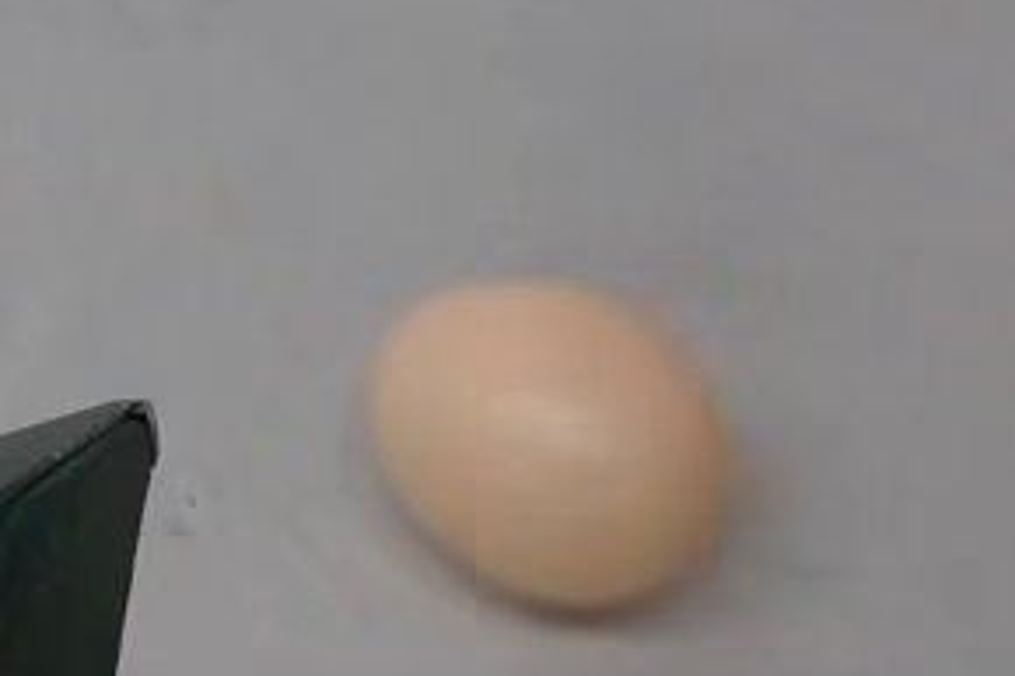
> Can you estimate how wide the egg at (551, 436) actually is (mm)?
45 mm
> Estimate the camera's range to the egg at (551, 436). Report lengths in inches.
6.5 in
